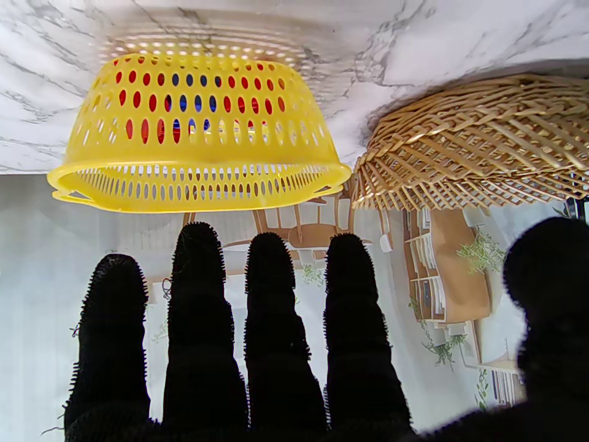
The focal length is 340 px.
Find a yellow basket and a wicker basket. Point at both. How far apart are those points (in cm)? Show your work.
Yellow basket: pixel (202, 139), depth ≈ 15.2 cm
Wicker basket: pixel (521, 139), depth ≈ 21.2 cm
Offset across the image ≈ 19.0 cm
Depth offset = 21.2 - 15.2 = 6.0 cm
Straight-line distance = sqrt(offset across the image^2 + depth offset^2) = sqrt(19.0^2 + 6.0^2) = 19.9 cm
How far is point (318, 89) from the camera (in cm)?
23.6
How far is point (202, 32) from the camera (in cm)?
16.7
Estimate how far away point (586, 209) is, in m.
1.19
